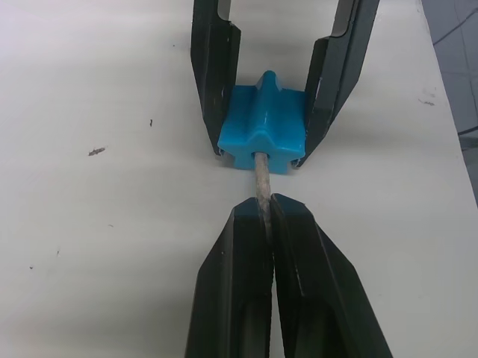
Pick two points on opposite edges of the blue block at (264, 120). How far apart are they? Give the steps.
Actual span ~ 2.8 cm
Endpoints: (227, 115), (304, 126)
Span in the image = sqrt((304 - 227)**2 + (126 - 115)**2) = 78 px
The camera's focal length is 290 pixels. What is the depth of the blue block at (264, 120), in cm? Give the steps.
Distance from the camera = focal length * actual span / span in the image = 290 * 2.8 / 78 = 10.4 cm
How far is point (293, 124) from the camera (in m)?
0.11
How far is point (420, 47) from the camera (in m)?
0.14
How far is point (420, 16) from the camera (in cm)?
15.4
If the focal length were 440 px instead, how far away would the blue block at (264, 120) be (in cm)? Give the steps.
Distance from the camera = focal length * actual span / span in the image = 440 * 2.8 / 78 = 15.8 cm
